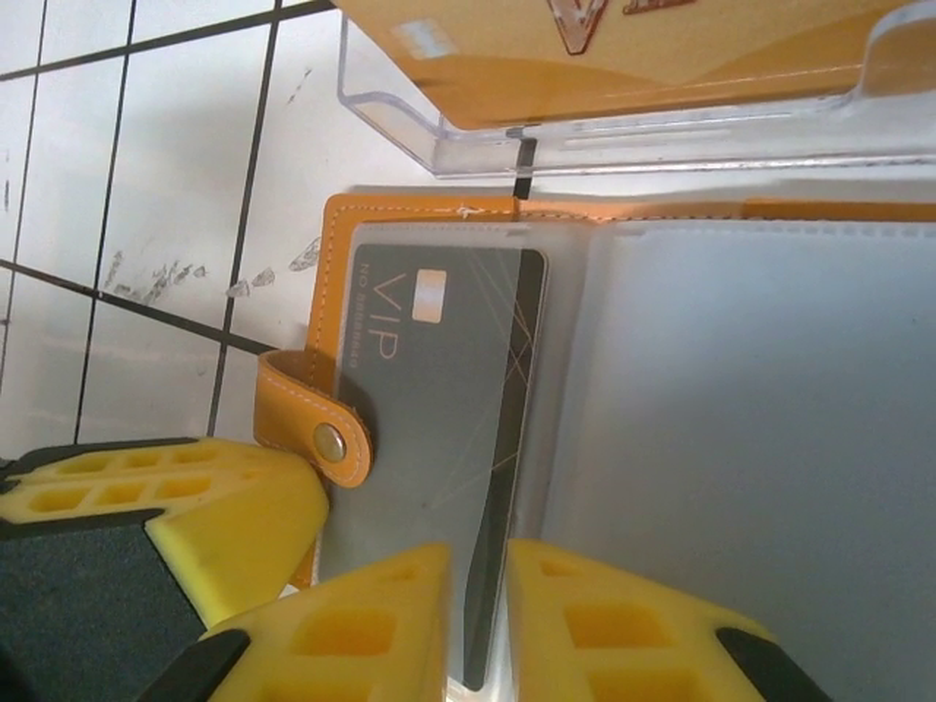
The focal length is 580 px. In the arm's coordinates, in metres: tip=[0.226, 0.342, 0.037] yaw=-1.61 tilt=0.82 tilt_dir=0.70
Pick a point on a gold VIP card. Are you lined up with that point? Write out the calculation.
Gold VIP card: at (495, 62)
Spot straight below the gripper: (541, 547)
Error right in the image ≈ 0.004 m
Error up in the image ≈ 0.086 m
Image right, in the arm's axes = (cos(yaw), sin(yaw)) = (cos(-1.61), sin(-1.61)) = (-0.039, -0.999)
Image up, in the arm's axes = (-sin(yaw), cos(yaw)) = (0.999, -0.039)
Move = error right × image right + error up × image up = 0.004 × (-0.039, -0.999) + 0.086 × (0.999, -0.039) = (0.086, -0.007) m
New position = tip + move = (0.226, 0.342) + (0.086, -0.007) = (0.312, 0.335) m
Distance to move = √(0.086² + (-0.007)²) = 0.086 m
Lined up (within 0.02 m)? 0.086 ≥ 0.02, so no
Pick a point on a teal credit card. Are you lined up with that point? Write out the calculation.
Teal credit card: at (436, 351)
Spot straight below the gripper: (541, 547)
Error right in the image ≈ -0.022 m
Error up in the image ≈ 0.038 m
Image right, in the arm's axes = (cos(yaw), sin(yaw)) = (cos(-1.61), sin(-1.61)) = (-0.039, -0.999)
Image up, in the arm's axes = (-sin(yaw), cos(yaw)) = (0.999, -0.039)
Move = error right × image right + error up × image up = -0.022 × (-0.039, -0.999) + 0.038 × (0.999, -0.039) = (0.039, 0.020) m
New position = tip + move = (0.226, 0.342) + (0.039, 0.020) = (0.265, 0.362) m
Distance to move = √(0.039² + 0.020²) = 0.044 m
Lined up (within 0.02 m)? 0.044 ≥ 0.02, so no
